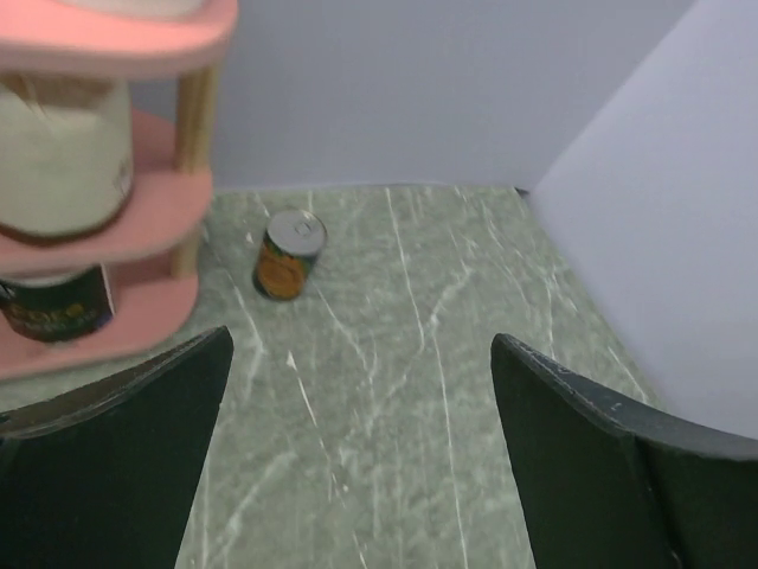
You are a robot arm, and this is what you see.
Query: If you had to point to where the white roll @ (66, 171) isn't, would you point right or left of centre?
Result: Right
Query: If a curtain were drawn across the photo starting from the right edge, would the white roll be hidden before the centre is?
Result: No
